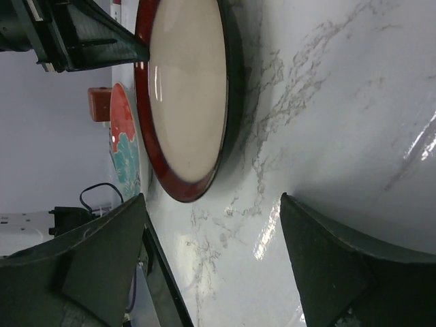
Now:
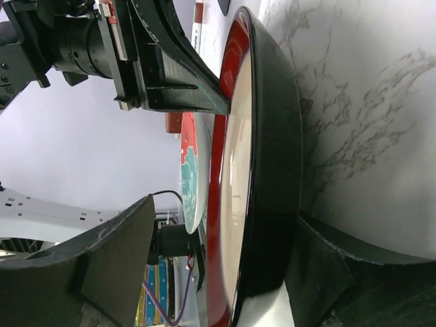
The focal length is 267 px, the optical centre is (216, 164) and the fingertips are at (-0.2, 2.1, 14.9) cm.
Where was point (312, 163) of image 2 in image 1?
[255, 119]
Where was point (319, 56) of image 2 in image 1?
[254, 30]
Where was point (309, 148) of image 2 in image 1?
[252, 108]
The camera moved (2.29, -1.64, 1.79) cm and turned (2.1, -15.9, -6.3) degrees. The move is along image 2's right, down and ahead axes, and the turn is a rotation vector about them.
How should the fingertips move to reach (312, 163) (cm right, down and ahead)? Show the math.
Same point in image 1: (255, 119)
Lens distortion: small
Corrected for the turn = (255, 119) rotated by (-2.1, 15.9, 6.3) degrees = (340, 135)
Parallax in x = 340 − 312 = 28 px
Pixels from centre = 340 − 216 = 124 px
Depth = (focal length × move right − pixels from centre × move ahead) / parallax = (267 × 2.29 − 124 × 1.79) / 28 = (611.43 − 221.96) / 28 = 389.47 / 28 = 13.9 cm
Right of the camera = (x − centre x) × depth / focal length = (312 − 216) × 13.9 / 267 = 5.0 cm
Down from the camera = (y − centre y) × depth / focal length = (163 − 164) × 13.9 / 267 = -0.1 cm
Offset = (right, down, depth) − fingertips = (5.0, -0.1, 13.9) − (-0.2, 2.1, 14.9) = (5.2, -2.2, -1.0) cm
Would the fingertips close on that exact spot? no
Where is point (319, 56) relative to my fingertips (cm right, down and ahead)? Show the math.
Same point in image 1: (254, 30)
Lens distortion: small
Corrected for the turn = (254, 30) rotated by (-2.1, 15.9, 6.3) degrees = (349, 40)
Parallax in x = 349 − 319 = 30 px
Pixels from centre = 349 − 216 = 133 px
Depth = (focal length × move right − pixels from centre × move ahead) / parallax = (267 × 2.29 − 133 × 1.79) / 30 = (611.43 − 238.07) / 30 = 373.36 / 30 = 12.4 cm
Right of the camera = (x − centre x) × depth / focal length = (319 − 216) × 12.4 / 267 = 4.8 cm
Down from the camera = (y − centre y) × depth / focal length = (56 − 164) × 12.4 / 267 = -5.0 cm
Offset = (right, down, depth) − fingertips = (4.8, -5.0, 12.4) − (-0.2, 2.1, 14.9) = (5.0, -7.1, -2.5) cm
Would the fingertips close on that exact spot? no
